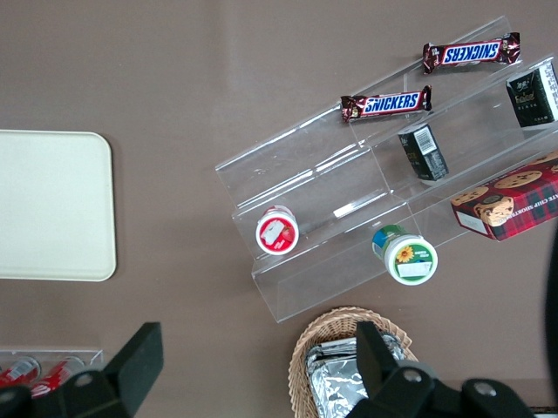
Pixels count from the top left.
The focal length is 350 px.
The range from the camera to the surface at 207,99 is 55.6 cm.
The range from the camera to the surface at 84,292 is 61.7 cm.
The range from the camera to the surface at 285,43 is 54.0 cm.
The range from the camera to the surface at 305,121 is 55.4 cm.
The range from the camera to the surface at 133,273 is 60.7 cm.
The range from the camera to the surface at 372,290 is 60.6 cm.
